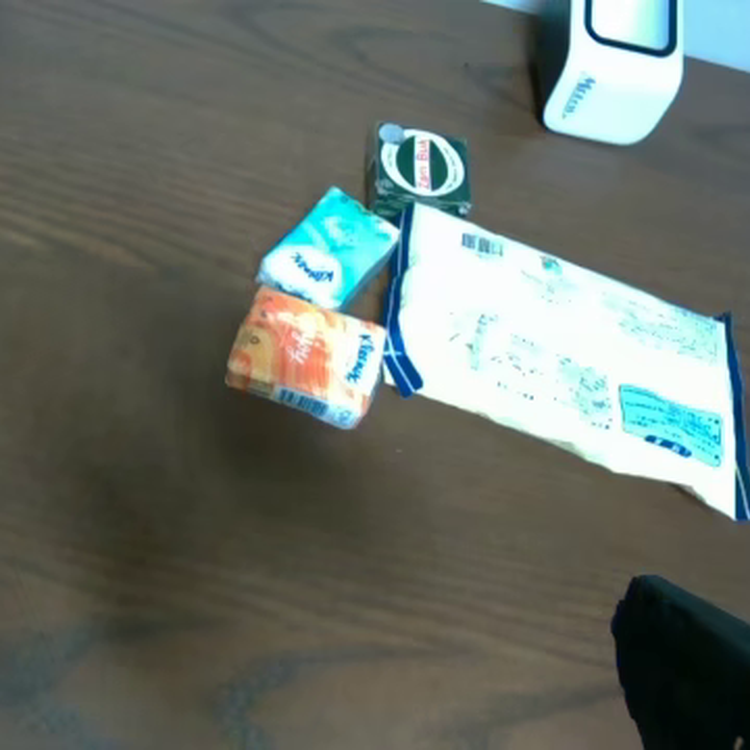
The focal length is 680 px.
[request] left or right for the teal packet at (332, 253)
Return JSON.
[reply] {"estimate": "right"}
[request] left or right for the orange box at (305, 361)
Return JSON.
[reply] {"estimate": "right"}
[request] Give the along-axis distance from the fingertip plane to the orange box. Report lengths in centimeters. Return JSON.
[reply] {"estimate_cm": 24}
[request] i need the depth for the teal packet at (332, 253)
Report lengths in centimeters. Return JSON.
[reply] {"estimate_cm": 37}
